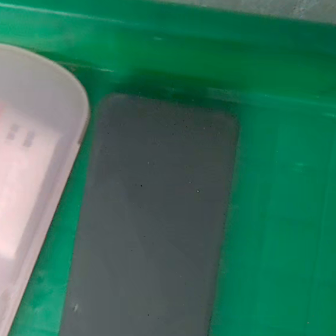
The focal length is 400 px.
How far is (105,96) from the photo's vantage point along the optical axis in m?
0.21

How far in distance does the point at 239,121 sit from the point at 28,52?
11.7 centimetres

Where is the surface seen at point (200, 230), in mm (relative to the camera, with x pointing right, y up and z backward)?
(13, -27, -195)

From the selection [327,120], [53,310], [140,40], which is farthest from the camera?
[327,120]

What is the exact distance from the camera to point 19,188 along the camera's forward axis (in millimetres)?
192

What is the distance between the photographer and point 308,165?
229mm

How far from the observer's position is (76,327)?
0.611 ft

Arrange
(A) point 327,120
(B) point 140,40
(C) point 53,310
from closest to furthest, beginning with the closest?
(B) point 140,40 → (C) point 53,310 → (A) point 327,120

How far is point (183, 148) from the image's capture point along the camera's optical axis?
0.20 meters

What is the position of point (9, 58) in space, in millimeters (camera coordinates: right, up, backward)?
(-82, 53, -191)

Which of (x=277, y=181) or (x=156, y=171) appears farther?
(x=277, y=181)

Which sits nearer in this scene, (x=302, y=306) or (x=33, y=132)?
(x=33, y=132)

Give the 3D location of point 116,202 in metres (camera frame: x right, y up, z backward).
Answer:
(-0.026, -0.015, -0.191)

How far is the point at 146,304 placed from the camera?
0.626ft

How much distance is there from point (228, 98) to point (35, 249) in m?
0.13

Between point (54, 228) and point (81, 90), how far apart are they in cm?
7.2

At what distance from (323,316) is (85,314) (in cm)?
12.3

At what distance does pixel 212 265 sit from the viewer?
0.20 m

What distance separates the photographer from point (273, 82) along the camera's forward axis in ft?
0.69

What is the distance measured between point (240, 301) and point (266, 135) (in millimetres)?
82

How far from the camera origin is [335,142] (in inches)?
9.09

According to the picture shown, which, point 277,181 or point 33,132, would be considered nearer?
point 33,132

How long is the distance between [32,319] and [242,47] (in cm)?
16.6
